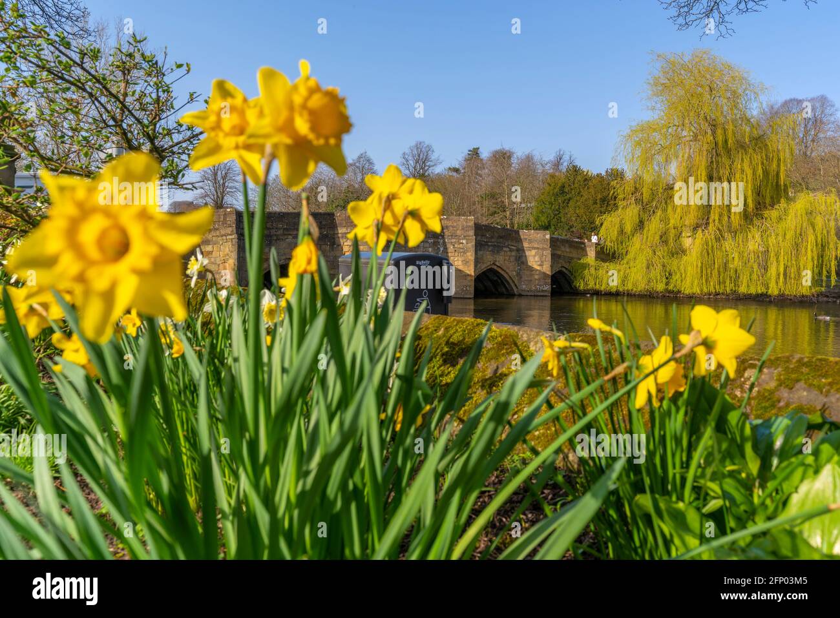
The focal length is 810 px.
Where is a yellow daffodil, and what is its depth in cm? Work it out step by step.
Pixel: (112, 245)
Endpoints: (28, 235), (190, 250)
Size in the image = sqrt((190 - 28)**2 + (250 - 235)**2) = 163 px
Physical size ~ 8.0 cm
Depth = focal length * physical size / size in the image = 810 * 8.0 / 163 = 39.8 cm
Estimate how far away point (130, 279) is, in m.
0.40
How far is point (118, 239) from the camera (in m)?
0.40
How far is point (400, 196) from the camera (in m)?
0.43
